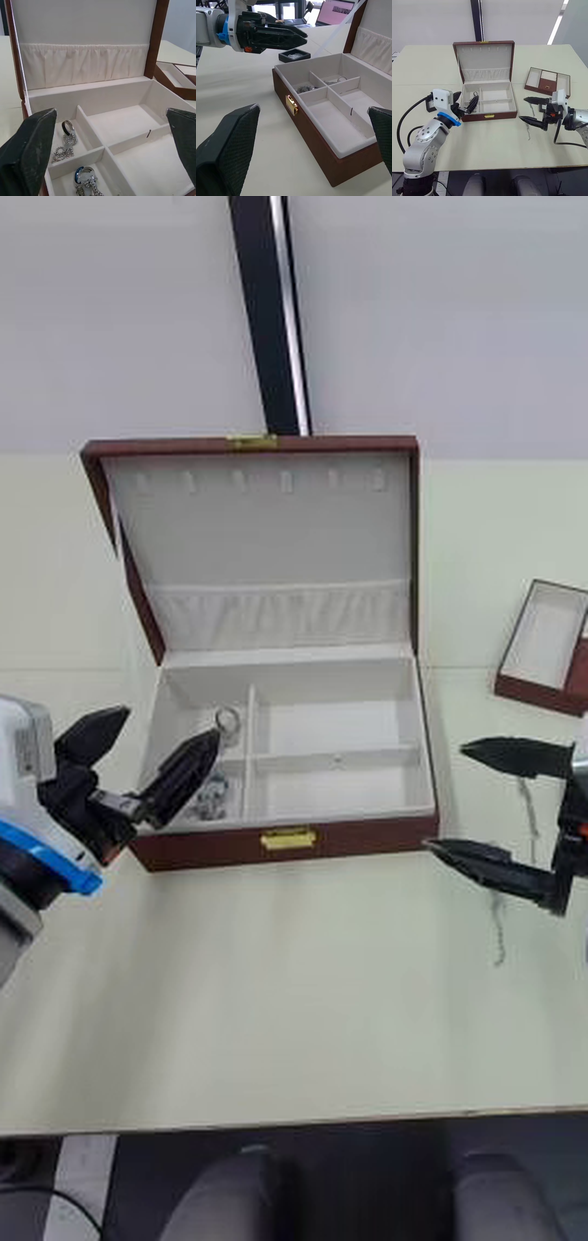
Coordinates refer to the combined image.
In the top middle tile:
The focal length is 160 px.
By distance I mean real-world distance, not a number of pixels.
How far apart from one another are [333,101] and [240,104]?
17.7 centimetres

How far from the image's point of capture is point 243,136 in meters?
0.075

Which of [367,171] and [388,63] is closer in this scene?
[367,171]

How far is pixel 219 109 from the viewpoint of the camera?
11.91 inches

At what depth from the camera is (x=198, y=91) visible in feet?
1.160

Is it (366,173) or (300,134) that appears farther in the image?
(300,134)

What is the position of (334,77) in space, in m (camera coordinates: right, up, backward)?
(0.095, 0.047, -0.365)

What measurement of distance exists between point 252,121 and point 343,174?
0.133m

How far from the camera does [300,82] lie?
0.343 meters

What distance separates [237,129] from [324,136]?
125mm

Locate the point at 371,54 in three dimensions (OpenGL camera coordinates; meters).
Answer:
(0.159, 0.089, -0.316)

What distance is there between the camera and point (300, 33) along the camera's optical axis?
10.07 inches

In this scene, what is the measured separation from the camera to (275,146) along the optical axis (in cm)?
23.1

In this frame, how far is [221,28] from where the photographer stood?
263 millimetres

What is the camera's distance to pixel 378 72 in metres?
0.287

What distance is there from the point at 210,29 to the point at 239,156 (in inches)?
10.01

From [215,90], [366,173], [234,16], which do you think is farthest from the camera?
[215,90]
